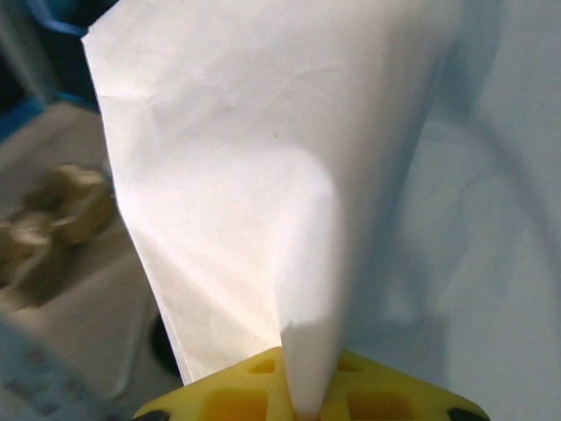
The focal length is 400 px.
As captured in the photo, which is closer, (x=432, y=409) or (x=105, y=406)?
(x=432, y=409)

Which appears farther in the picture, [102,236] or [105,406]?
[102,236]

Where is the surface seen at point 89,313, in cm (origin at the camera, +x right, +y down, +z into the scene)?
(-25.3, 13.6, 53.6)

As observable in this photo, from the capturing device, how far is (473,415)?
5.9cm

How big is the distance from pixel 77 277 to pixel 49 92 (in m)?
0.487

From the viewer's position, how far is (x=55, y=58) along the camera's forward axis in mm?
802

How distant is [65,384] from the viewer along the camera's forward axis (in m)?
0.322

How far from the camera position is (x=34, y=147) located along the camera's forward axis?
2.454 feet

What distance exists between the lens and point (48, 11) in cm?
71.9

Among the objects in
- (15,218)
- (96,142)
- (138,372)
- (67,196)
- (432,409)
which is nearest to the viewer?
(432,409)

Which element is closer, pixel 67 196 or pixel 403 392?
pixel 403 392

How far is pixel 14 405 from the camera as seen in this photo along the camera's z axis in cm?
23.0

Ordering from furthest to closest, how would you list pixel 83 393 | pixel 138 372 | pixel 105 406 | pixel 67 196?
pixel 67 196
pixel 138 372
pixel 105 406
pixel 83 393

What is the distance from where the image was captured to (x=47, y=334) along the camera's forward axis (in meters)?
0.519

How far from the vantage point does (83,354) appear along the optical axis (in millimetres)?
501

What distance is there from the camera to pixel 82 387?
0.362 metres

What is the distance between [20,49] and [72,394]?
0.721 metres

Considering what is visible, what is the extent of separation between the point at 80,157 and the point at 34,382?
543 millimetres

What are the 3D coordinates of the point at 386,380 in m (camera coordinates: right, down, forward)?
(0.019, 0.031, 0.071)

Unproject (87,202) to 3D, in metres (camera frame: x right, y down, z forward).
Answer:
(-0.260, -0.010, 0.550)

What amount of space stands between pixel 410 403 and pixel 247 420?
0.029 meters

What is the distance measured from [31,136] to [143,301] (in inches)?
17.54

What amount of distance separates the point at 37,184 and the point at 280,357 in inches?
23.80
